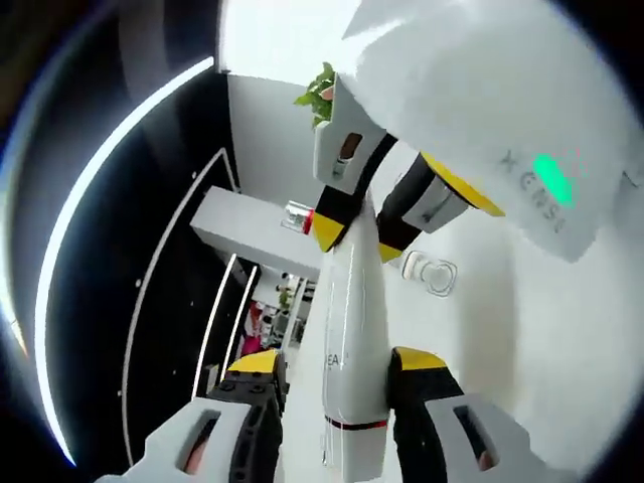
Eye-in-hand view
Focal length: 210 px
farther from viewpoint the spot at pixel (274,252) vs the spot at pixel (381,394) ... the spot at pixel (274,252)
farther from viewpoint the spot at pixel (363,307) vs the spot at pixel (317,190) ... the spot at pixel (317,190)
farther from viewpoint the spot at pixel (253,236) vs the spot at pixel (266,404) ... the spot at pixel (253,236)
